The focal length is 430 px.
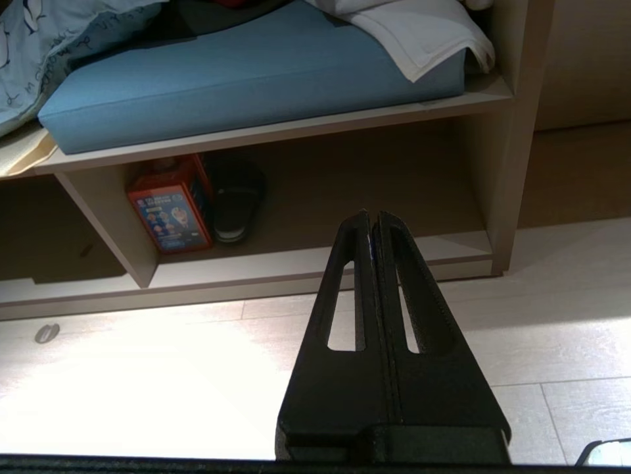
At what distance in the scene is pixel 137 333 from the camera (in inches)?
40.06

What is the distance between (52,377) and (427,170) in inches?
40.19

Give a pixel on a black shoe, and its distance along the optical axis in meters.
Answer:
(237, 198), 1.086 meters

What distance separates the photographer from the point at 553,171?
1.102 meters

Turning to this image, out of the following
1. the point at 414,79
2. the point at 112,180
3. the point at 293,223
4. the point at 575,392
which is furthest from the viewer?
the point at 293,223

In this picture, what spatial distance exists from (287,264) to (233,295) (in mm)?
156

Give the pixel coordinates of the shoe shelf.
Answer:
(319, 260)

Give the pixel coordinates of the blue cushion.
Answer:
[240,79]

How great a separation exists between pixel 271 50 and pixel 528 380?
0.729 metres

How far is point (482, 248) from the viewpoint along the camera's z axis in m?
0.891

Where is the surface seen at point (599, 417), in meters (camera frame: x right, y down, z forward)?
(0.474, 0.301, 0.687)

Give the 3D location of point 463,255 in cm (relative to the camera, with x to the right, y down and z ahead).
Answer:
(31.3, 3.8, 89.0)

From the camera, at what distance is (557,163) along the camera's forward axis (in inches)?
43.98

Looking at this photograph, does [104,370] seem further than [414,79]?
Yes

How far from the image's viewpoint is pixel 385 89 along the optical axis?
2.216 ft

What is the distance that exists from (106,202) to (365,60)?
0.598 m

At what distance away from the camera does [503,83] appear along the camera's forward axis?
2.202ft

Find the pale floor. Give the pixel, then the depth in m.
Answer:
[141,381], 0.926 m

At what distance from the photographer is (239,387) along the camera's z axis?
865mm

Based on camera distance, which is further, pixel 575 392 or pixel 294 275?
pixel 294 275

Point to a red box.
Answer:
[171,208]

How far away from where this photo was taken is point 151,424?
84.9 centimetres
